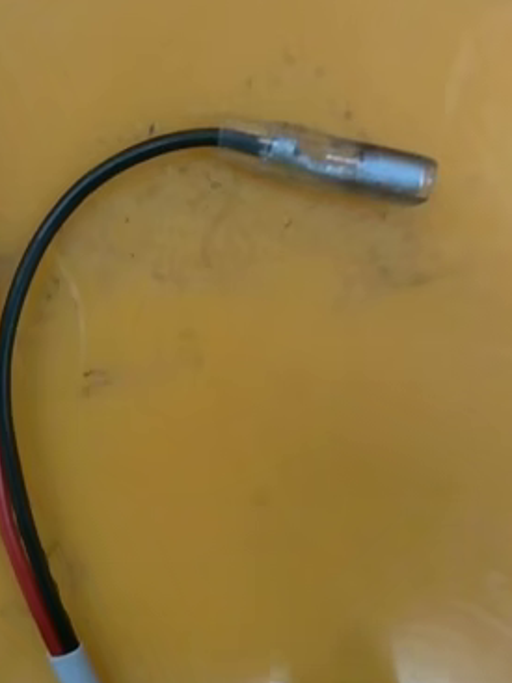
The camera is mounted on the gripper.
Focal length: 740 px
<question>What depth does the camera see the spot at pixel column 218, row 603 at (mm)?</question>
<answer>93</answer>
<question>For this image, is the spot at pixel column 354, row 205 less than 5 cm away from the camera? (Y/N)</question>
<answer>N.</answer>
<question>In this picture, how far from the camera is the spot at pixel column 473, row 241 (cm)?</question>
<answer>8.6</answer>
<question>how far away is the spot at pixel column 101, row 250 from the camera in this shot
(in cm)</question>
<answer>8.1</answer>
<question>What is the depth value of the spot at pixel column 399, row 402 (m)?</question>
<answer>0.089</answer>
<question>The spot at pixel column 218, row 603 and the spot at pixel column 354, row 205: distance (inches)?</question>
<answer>2.0</answer>
